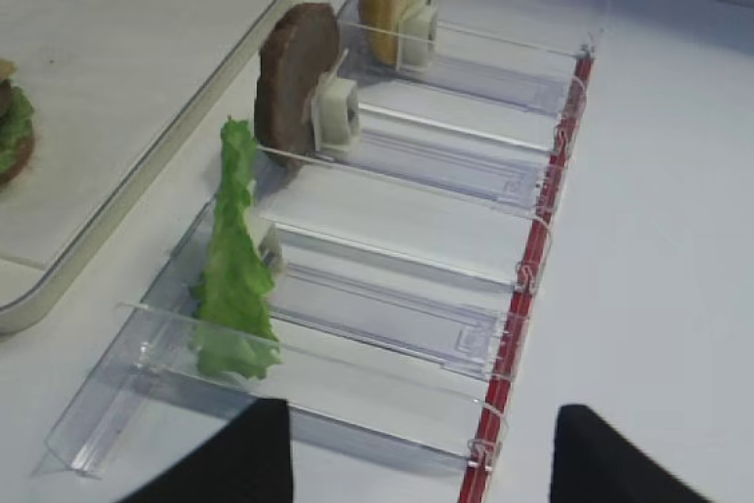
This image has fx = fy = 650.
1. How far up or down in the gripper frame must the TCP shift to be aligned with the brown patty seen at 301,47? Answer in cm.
up by 6.5 centimetres
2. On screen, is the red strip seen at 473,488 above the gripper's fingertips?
no
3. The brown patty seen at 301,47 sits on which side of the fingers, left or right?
left
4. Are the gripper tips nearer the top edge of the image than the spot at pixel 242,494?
yes
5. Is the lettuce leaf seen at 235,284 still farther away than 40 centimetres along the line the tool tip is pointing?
no
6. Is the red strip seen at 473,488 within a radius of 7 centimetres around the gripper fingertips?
no
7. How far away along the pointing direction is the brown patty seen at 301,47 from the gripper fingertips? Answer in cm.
25.9 centimetres
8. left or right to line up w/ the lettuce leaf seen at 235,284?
left
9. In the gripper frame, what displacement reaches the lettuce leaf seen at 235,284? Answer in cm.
left by 7.9 centimetres / down by 2.4 centimetres / forward by 14.8 centimetres
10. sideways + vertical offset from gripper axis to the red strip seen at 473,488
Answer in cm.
right by 2.0 centimetres / down by 11.6 centimetres
